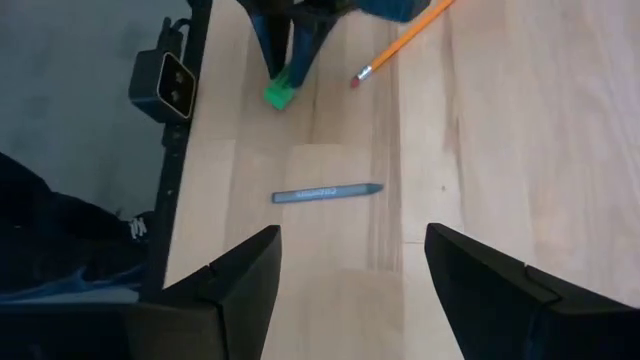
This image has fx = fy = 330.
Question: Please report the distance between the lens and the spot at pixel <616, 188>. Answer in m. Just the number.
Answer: 0.236

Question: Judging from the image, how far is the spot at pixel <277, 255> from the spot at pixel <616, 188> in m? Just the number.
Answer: 0.269

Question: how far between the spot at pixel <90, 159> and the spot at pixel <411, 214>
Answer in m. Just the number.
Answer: 1.394

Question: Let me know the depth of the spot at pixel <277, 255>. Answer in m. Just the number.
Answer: 0.098

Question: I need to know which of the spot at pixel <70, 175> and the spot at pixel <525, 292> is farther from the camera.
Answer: spot at pixel <70, 175>

